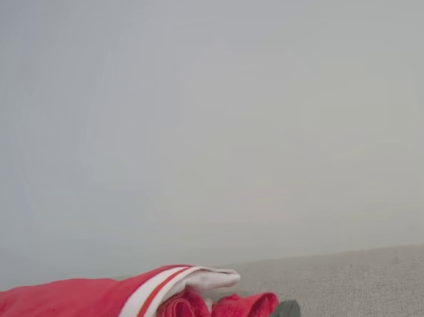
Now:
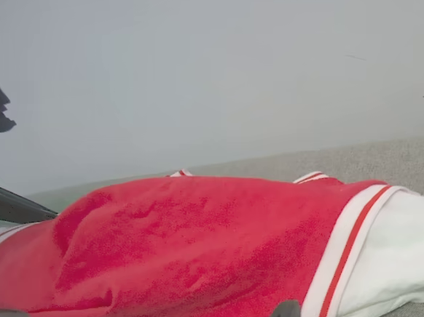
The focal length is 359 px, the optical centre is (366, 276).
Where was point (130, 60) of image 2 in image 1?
[141, 176]
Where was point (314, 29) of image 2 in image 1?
[310, 160]
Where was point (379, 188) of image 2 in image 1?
moved
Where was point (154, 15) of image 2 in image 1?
[170, 142]
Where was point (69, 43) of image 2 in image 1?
[86, 159]
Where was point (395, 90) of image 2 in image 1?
[378, 210]
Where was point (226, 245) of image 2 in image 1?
moved
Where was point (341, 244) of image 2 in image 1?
moved
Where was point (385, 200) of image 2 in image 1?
moved
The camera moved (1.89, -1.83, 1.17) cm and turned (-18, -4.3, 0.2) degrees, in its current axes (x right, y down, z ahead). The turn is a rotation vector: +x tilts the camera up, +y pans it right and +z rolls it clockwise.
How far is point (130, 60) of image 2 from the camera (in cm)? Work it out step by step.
Same point in image 1: (141, 176)
Lens distortion: too large to triangulate
Depth by eye: about 47.4 cm
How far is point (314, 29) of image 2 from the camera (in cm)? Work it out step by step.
Same point in image 1: (310, 160)
Lens distortion: small
With the camera's turn undone = (310, 160) rotated by (18, 4.3, -0.2) degrees = (330, 18)
Shift in x = 330 - 314 = 16 px
Pixels from centre = 330 - 366 = -36 px
Depth = (focal length * move right - pixels from centre * move ahead) / shift = (359 * 1.89 - (-36) * 1.17) / 16 = (678.51 - (-42.12)) / 16 = 720.63 / 16 = 45.0 cm
